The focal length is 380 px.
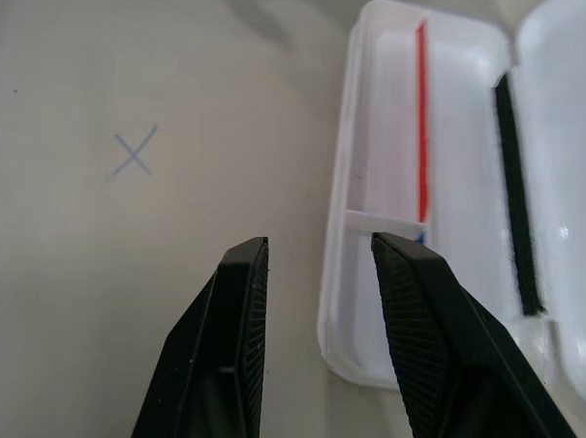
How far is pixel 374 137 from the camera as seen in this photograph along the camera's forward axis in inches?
7.97

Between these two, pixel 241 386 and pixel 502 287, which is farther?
pixel 502 287

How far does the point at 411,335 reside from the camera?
73 mm

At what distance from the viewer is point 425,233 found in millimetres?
182

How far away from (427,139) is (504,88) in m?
0.066

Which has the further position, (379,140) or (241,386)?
(379,140)

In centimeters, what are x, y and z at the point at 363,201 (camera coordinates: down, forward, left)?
(-0.8, 18.4, -3.4)

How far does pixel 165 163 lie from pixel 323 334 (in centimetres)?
10.6

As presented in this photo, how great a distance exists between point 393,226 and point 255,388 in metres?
0.125

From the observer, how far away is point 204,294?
0.235 ft

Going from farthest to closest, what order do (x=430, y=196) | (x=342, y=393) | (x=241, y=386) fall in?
(x=430, y=196) > (x=342, y=393) > (x=241, y=386)

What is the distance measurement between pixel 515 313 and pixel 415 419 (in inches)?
4.97

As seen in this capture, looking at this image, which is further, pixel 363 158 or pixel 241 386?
pixel 363 158

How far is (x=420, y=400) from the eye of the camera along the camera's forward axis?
0.228 feet

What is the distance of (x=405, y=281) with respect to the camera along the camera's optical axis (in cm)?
7.6

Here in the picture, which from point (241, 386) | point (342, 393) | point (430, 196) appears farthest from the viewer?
point (430, 196)

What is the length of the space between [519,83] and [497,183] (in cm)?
7.0

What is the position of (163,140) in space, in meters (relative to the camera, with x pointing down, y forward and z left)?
(-0.038, 0.185, 0.063)

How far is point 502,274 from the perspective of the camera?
176mm

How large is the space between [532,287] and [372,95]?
0.415ft

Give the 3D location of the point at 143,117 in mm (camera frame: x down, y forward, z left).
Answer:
(-51, 190, 75)

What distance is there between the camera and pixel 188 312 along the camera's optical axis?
69 millimetres

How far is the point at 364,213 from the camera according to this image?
6.98 inches
